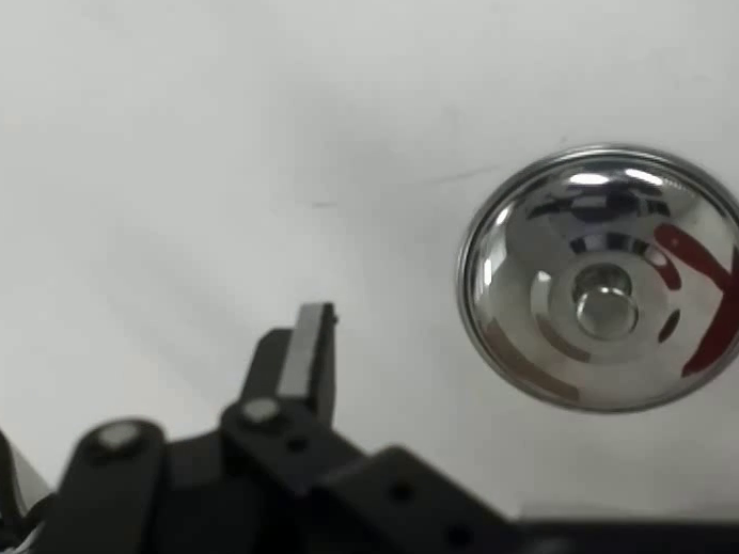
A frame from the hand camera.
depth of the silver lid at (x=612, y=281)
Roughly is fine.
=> around 0.24 m
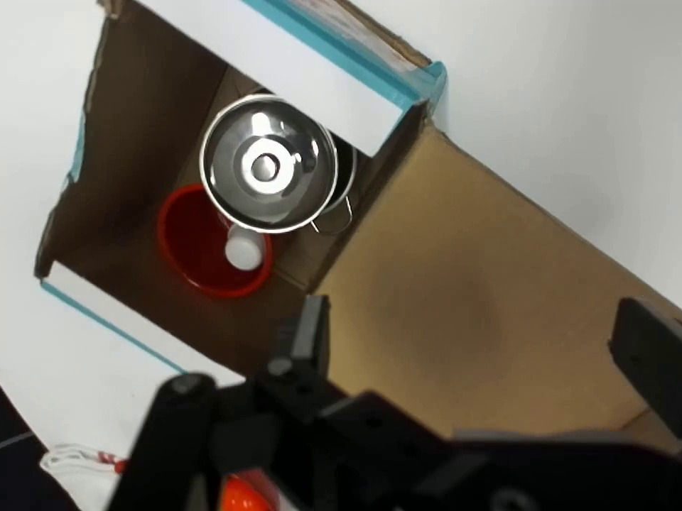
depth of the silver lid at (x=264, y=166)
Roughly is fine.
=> around 0.36 m
